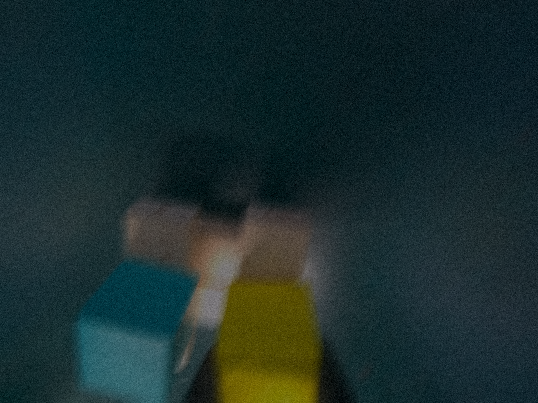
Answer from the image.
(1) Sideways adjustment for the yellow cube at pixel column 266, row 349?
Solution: right 0.4 centimeters
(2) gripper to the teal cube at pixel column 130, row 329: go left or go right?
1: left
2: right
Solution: 1
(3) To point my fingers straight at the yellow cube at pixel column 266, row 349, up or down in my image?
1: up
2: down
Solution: 1
